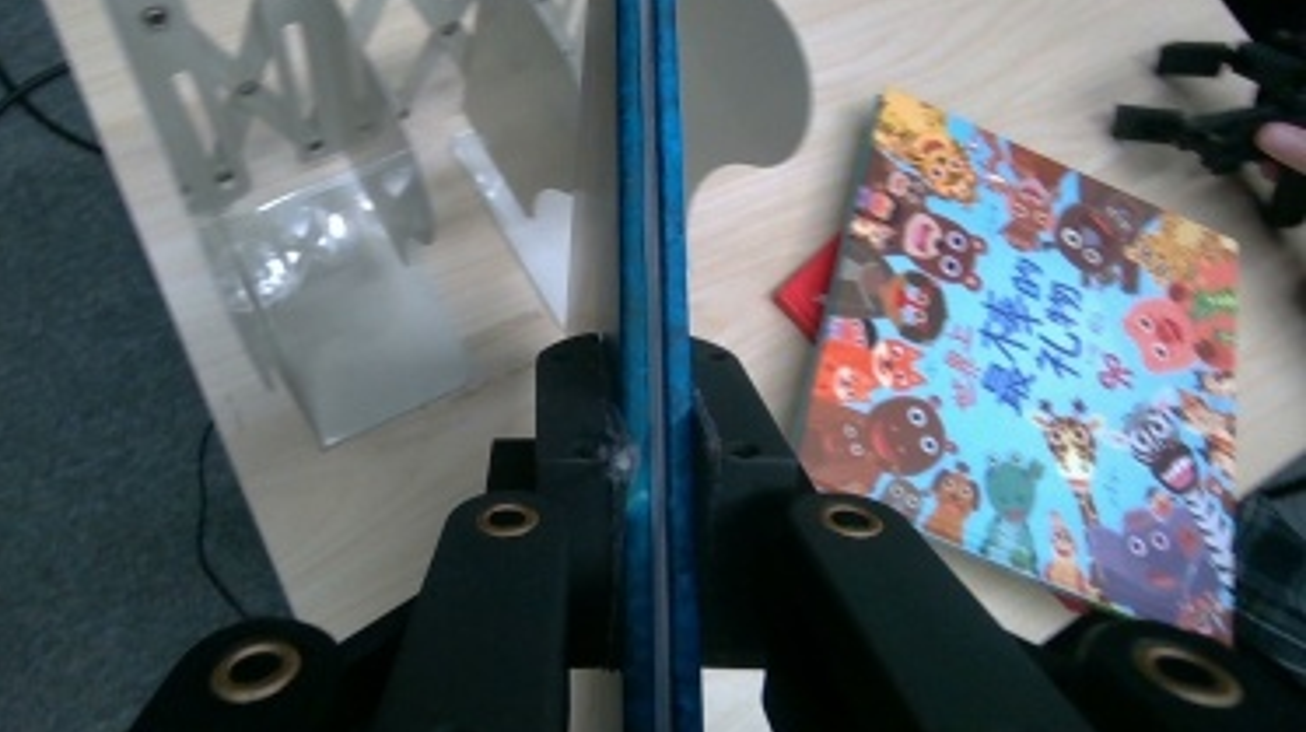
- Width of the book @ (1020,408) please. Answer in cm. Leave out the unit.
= 26.1
